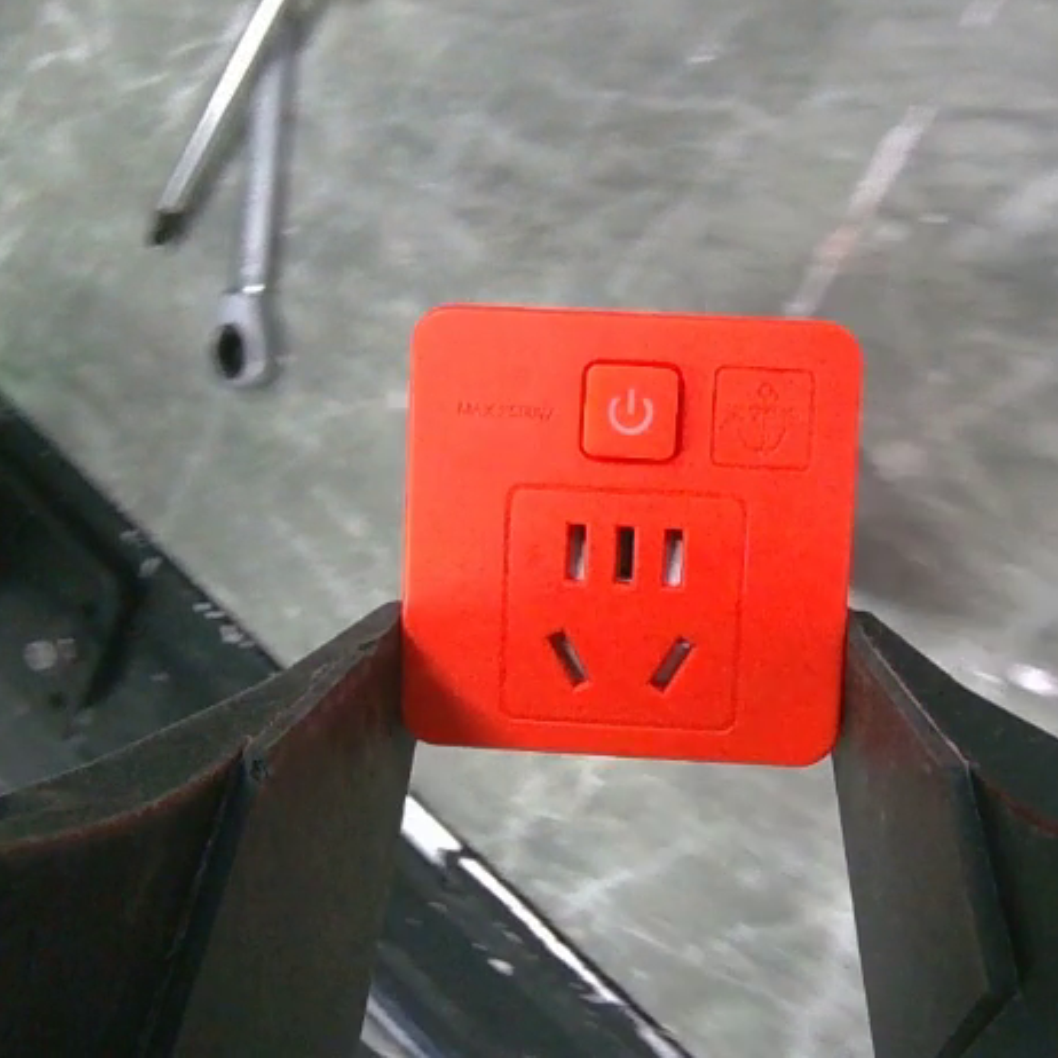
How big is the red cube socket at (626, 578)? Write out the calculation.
True size ~ 5.8 cm
Edge pixels: (619, 755), (638, 311)
Apparent size = sqrt((638 - 619)**2 + (755 - 311)**2) = 444 px
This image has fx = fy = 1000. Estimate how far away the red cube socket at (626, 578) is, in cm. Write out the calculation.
Distance from the camera = focal length * true size / apparent size = 1000 * 5.8 / 444 = 13.1 cm
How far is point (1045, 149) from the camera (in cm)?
19.1
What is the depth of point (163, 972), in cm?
7.1
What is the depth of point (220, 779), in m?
0.083
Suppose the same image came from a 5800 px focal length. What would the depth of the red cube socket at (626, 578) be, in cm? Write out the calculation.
Distance from the camera = focal length * true size / apparent size = 5800 * 5.8 / 444 = 75.8 cm
